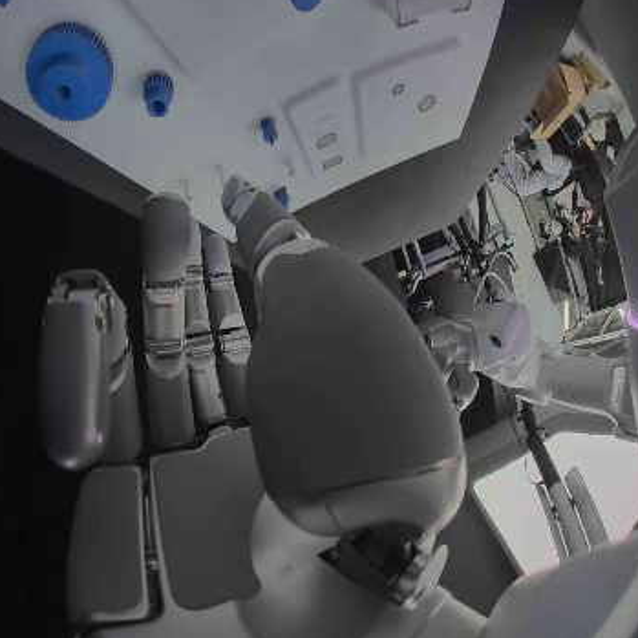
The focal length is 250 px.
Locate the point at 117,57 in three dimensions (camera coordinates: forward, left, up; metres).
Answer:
(0.081, 0.119, 0.128)

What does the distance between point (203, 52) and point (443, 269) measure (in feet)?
5.763

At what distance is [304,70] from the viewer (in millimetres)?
151

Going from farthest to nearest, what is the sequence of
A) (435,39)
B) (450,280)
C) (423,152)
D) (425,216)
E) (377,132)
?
(450,280) → (425,216) → (423,152) → (377,132) → (435,39)

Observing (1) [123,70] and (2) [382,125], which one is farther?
(2) [382,125]

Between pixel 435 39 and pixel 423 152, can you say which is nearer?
pixel 435 39

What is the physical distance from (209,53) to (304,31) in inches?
2.65

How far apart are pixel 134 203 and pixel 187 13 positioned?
0.568ft

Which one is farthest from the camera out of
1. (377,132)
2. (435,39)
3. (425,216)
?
(425,216)

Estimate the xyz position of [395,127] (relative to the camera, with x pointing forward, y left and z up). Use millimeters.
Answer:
(239, -93, 168)

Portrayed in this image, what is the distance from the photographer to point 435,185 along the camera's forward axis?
16.97 inches

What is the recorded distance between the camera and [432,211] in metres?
0.544

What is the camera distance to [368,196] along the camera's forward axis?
392mm

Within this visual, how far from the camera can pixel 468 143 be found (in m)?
0.326

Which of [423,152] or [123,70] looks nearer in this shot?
[123,70]

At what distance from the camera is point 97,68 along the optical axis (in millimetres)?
72

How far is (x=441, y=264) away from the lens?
151.8 centimetres

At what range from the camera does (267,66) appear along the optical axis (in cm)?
13.8

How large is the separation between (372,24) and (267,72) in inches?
3.39

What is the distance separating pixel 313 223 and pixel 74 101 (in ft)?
1.204

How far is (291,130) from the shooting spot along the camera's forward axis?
0.205m

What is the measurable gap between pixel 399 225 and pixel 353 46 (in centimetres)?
45.1

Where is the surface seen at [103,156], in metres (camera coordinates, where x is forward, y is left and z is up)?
(0.130, 0.174, 0.104)
